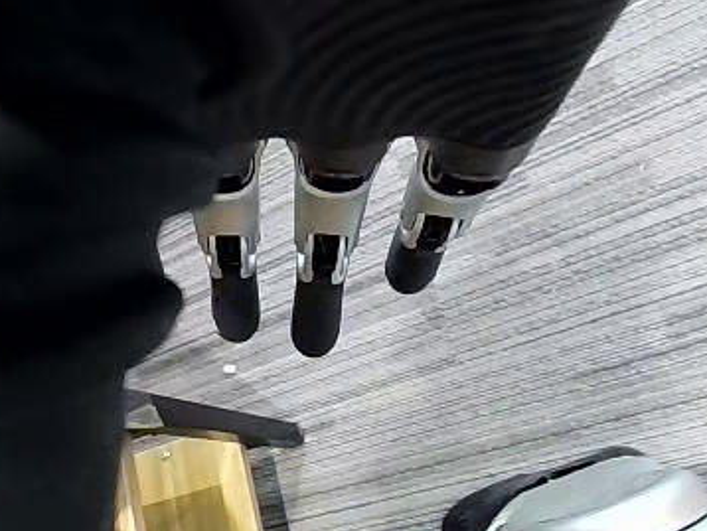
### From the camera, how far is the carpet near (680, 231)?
55.0cm

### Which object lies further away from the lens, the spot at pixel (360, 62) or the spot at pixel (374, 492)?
the spot at pixel (374, 492)

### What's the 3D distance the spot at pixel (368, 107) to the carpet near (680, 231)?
54.2cm

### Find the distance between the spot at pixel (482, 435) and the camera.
55.2cm

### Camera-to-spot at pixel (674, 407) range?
51.0cm

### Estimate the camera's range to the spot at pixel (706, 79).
58.2cm

